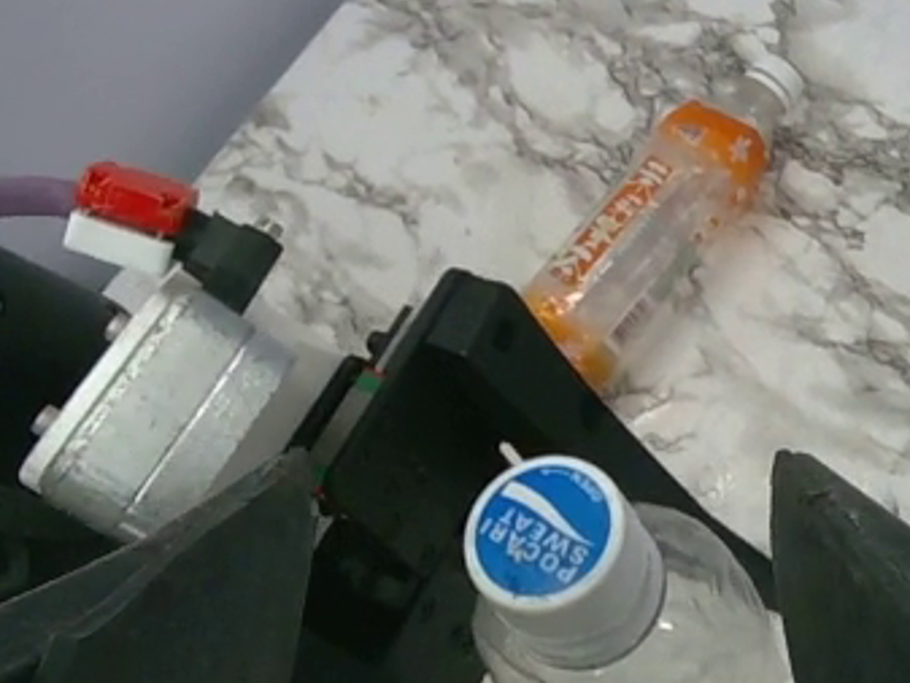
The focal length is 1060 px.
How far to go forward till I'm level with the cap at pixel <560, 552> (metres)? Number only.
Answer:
0.007
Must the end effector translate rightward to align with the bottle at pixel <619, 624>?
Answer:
yes
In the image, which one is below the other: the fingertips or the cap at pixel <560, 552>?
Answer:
the cap at pixel <560, 552>
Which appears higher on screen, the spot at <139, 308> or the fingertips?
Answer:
the spot at <139, 308>
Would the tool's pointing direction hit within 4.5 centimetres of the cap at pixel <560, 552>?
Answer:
yes
